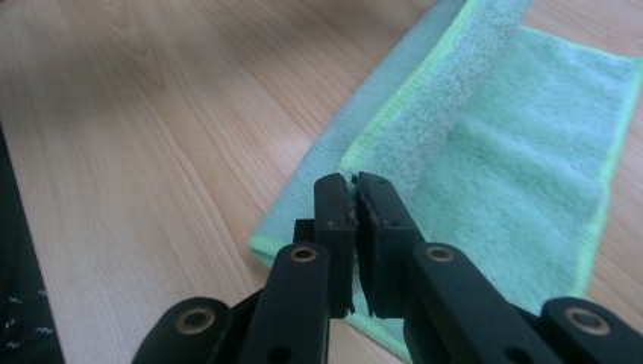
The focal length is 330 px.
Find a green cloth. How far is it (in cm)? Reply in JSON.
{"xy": [486, 117], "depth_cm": 20.4}
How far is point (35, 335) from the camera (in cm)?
15.1
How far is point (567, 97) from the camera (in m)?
0.21
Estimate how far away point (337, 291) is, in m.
0.08
